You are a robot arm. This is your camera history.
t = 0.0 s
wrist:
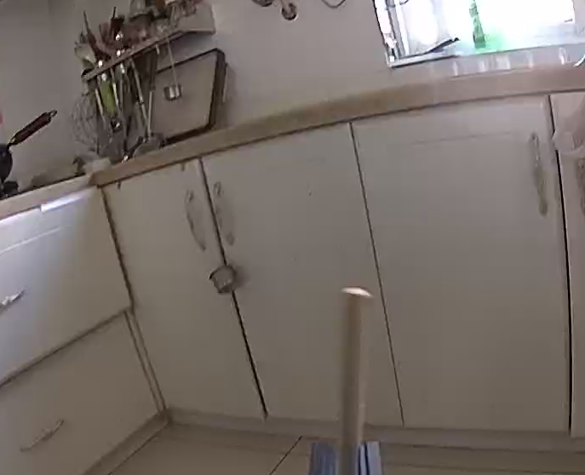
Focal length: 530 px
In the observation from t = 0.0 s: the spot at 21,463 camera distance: 1.025 m
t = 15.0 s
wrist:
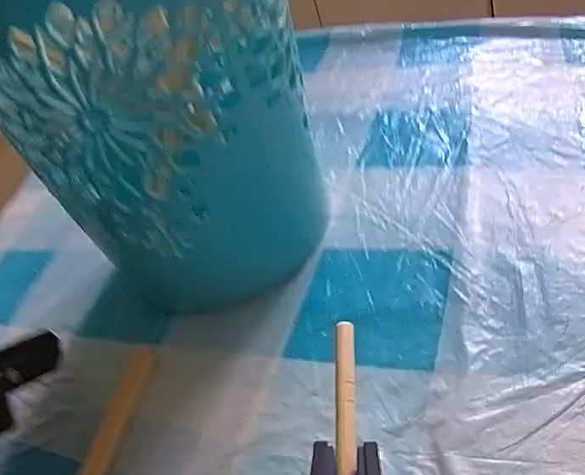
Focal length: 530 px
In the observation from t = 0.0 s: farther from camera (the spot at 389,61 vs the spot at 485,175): the spot at 389,61
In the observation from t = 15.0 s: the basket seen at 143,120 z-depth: 0.149 m
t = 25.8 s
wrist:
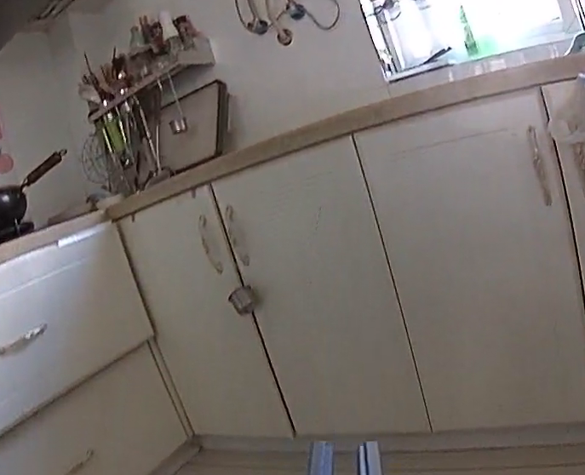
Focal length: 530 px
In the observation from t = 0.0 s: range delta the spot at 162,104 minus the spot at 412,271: 0.700 m
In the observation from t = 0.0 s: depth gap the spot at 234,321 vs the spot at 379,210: 0.243 m
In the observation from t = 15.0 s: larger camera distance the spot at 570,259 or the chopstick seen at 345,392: the spot at 570,259
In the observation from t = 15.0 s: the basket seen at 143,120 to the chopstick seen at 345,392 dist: 0.098 m
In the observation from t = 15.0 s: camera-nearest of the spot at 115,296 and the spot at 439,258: the spot at 439,258
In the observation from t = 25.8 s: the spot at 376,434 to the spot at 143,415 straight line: 0.634 m
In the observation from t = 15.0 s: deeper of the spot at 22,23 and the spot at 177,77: the spot at 177,77
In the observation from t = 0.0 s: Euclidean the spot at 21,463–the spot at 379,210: 0.980 m
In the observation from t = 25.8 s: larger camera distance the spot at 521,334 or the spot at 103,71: the spot at 103,71
